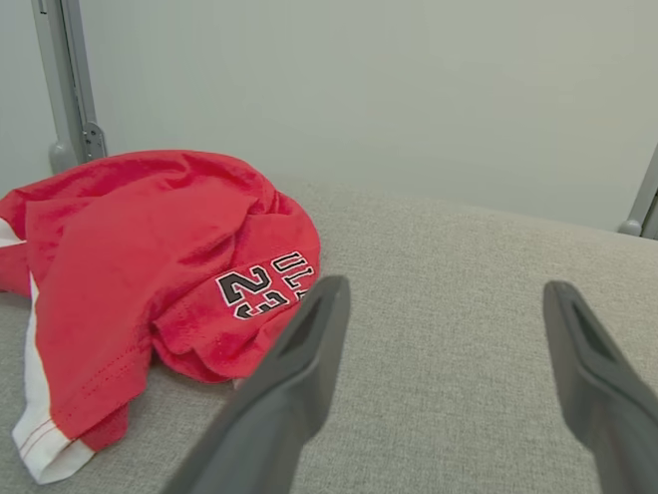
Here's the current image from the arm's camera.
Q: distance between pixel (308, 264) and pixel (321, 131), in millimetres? ~559 mm
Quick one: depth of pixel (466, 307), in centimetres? ~30.9 cm
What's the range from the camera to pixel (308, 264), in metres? ~0.328 m
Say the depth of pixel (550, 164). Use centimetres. ~76.8 cm
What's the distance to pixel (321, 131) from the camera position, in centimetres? ~84.7 cm
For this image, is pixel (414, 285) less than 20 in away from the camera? yes
